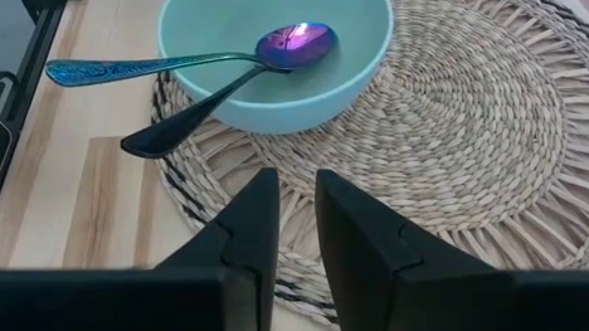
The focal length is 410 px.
In the photo, the blue-green handle located at [108, 69] is found to the left of the gripper.
In the photo, the dark handle located at [171, 130] is found to the left of the gripper.
Moving straight along its axis, the tool tip reaches the level of the dark handle located at [171, 130] after 7 cm.
For the fingertips to be even with the blue-green handle located at [108, 69], the arm must advance 11 cm.
